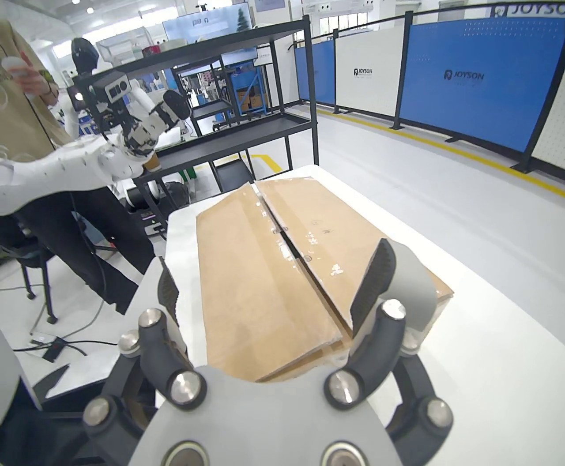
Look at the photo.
Q: Estimate the distance from the camera to the rack at pixel (265, 128).
A: 0.886 metres
Q: Under 0.18 metres from the camera, the box at pixel (247, 274)? Reply YES or NO.
A: NO
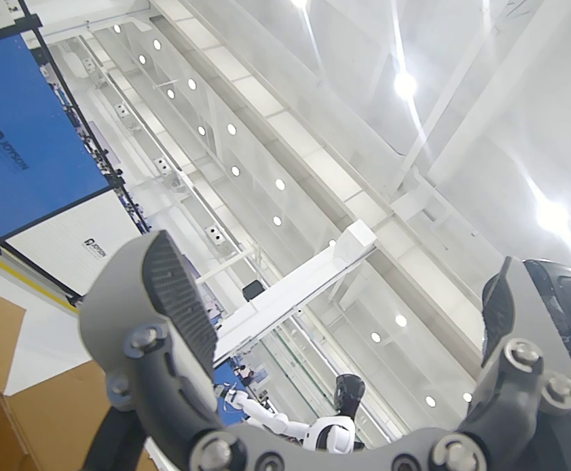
Q: Estimate the distance from the camera to the point at (193, 15).
A: 7.024 metres
Q: Under 5 metres from the camera, the point at (18, 199)? Reply YES or NO.
A: YES
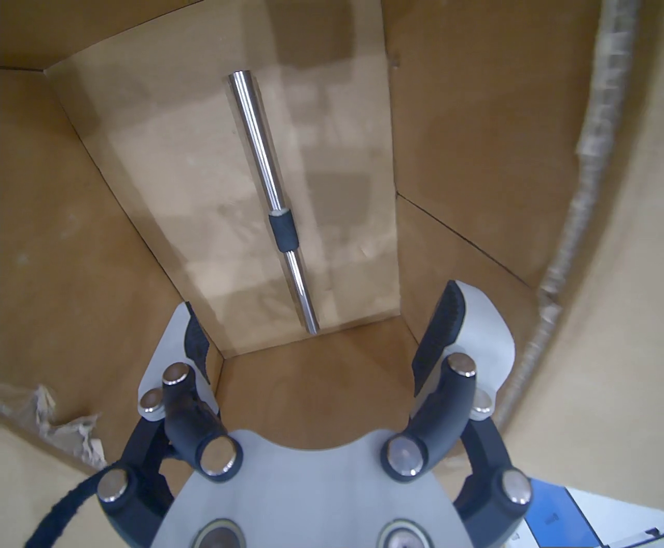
Q: Estimate the distance from the camera to the metal rod at pixel (258, 139).
A: 0.170 metres
Q: Under 0.6 metres from the camera, the point at (410, 310)? Reply YES or NO.
A: YES
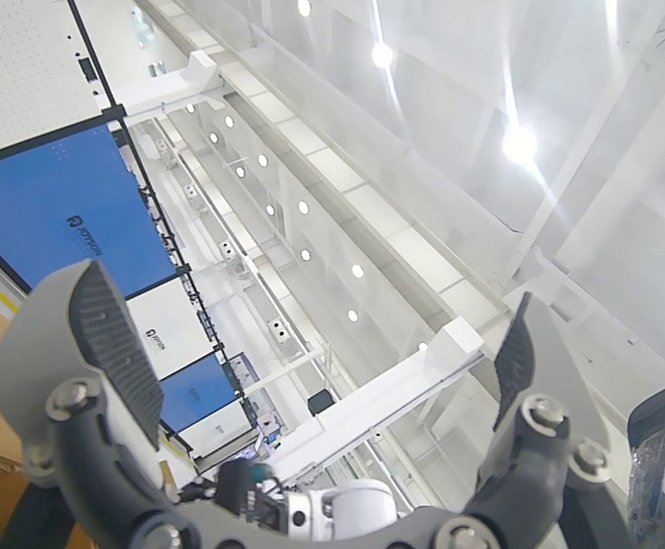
Q: Estimate the distance from the camera to the point at (332, 432).
A: 5.848 metres
Q: Under 3 metres from the camera, the point at (26, 156)? Reply YES or NO.
A: YES
